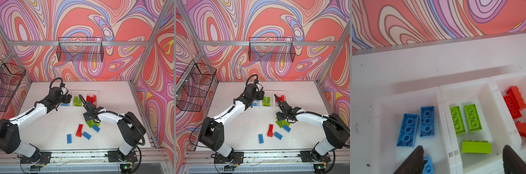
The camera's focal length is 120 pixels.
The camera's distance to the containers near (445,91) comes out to 10 inches.
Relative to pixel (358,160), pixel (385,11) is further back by 3 inches.
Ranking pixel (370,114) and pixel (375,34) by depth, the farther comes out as pixel (375,34).
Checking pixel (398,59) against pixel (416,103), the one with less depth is pixel (416,103).
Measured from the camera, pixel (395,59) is 16 inches away.
